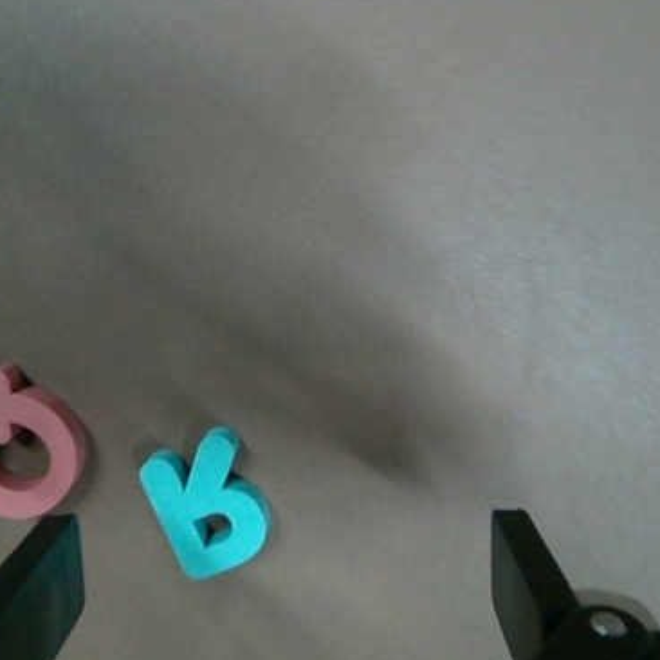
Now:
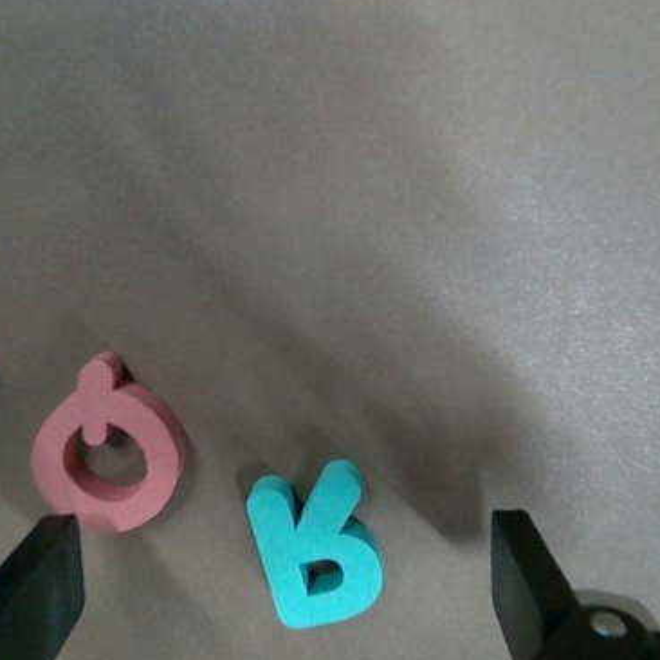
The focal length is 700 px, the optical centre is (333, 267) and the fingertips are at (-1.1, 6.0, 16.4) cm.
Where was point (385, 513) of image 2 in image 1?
[263, 466]
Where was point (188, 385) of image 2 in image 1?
[81, 381]
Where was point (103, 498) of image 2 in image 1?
[20, 489]
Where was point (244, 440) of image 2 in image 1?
[135, 422]
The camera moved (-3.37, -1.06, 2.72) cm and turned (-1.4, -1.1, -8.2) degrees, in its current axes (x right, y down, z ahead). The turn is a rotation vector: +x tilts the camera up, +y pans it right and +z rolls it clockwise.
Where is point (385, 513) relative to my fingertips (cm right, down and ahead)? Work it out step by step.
Same point in image 1: (263, 466)
Lens distortion: small
With the camera's turn undone = (263, 466) rotated by (1.4, 1.1, 8.2) degrees = (251, 436)
Shift in x = 251 - 385 = -134 px
Pixels from centre = 251 - 333 = -82 px
Depth = (focal length · move right - pixels from centre · move ahead) / shift = (700 · (-3.37) - (-82) · 2.72) / (-134) = (-2359 - (-223.04)) / (-134) = -2135.96 / (-134) = 15.9 cm
Right of the camera = (x - centre x) · depth / focal length = (385 - 333) · 15.9 / 700 = 1.2 cm
Down from the camera = (y - centre y) · depth / focal length = (513 - 267) · 15.9 / 700 = 5.6 cm
From the fingertips = (right, down, depth) - fingertips = (1.2, 5.6, 15.9) - (-1.1, 6.0, 16.4) = (2.3, -0.4, -0.5) cm
Is that point where the fingertips would close? maybe
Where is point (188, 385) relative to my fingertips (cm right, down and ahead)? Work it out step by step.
Same point in image 1: (81, 381)
Lens distortion: small
With the camera's turn undone = (81, 381) rotated by (1.4, 1.1, 8.2) degrees = (84, 327)
Shift in x = 84 - 188 = -104 px
Pixels from centre = 84 - 333 = -249 px
Depth = (focal length · move right - pixels from centre · move ahead) / shift = (700 · (-3.37) - (-249) · 2.72) / (-104) = (-2359 - (-677.28)) / (-104) = -1681.72 / (-104) = 16.2 cm
Right of the camera = (x - centre x) · depth / focal length = (188 - 333) · 16.2 / 700 = -3.4 cm
Down from the camera = (y - centre y) · depth / focal length = (385 - 267) · 16.2 / 700 = 2.7 cm
From the fingertips = (right, down, depth) - fingertips = (-3.4, 2.7, 16.2) - (-1.1, 6.0, 16.4) = (-2.3, -3.3, -0.2) cm
Is that point where the fingertips would close? no
